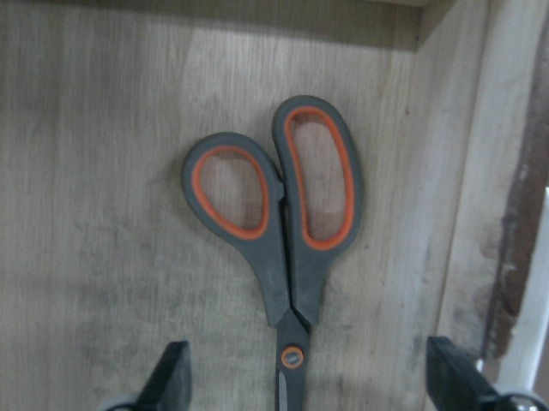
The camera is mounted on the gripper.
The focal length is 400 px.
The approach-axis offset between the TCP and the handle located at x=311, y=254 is 2.2 cm.
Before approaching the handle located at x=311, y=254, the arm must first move 0.4 cm right and 3.4 cm up.
